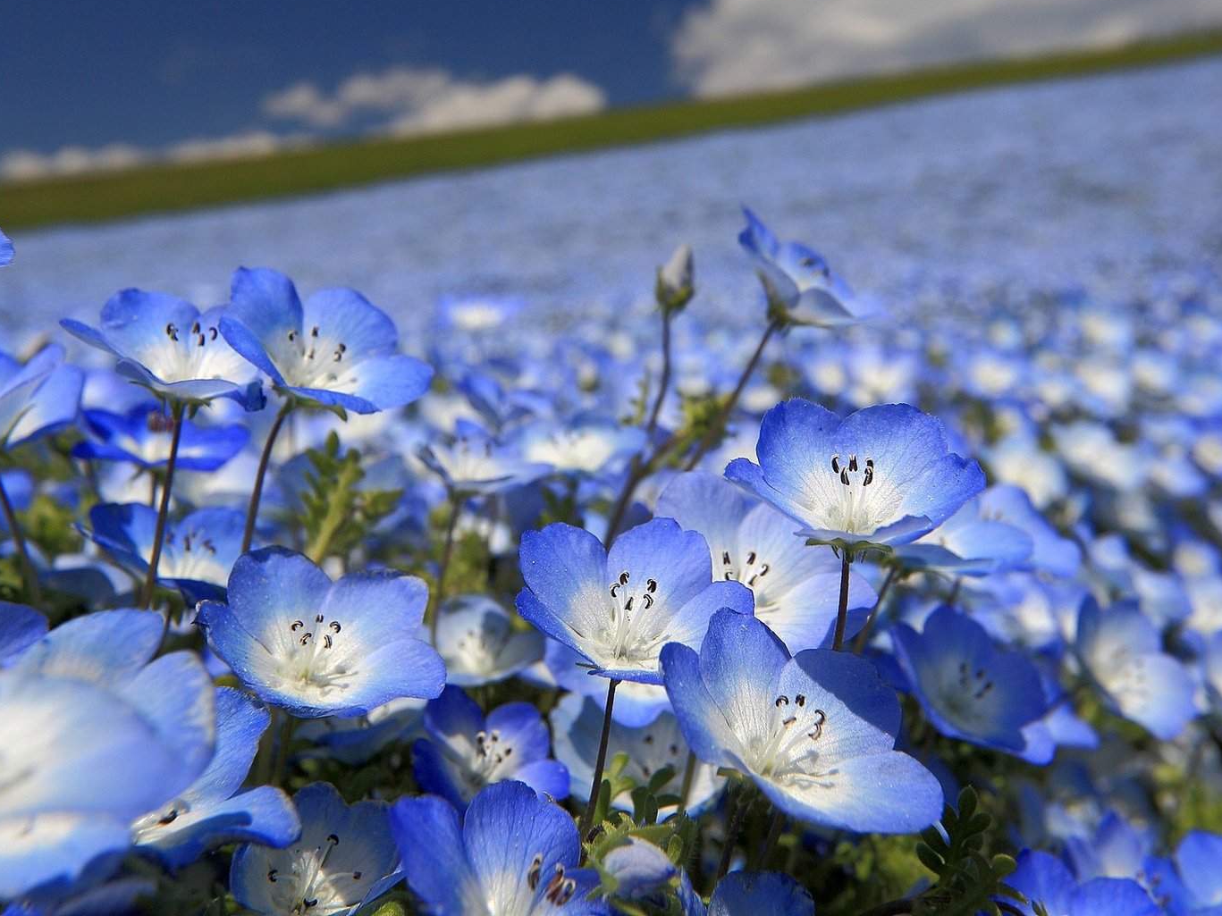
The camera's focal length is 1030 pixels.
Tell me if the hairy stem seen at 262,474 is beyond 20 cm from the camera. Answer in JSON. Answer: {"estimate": false}
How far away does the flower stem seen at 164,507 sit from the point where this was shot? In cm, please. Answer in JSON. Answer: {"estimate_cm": 11.0}
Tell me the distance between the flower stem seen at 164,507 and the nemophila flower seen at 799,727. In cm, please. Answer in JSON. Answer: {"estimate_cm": 7.0}
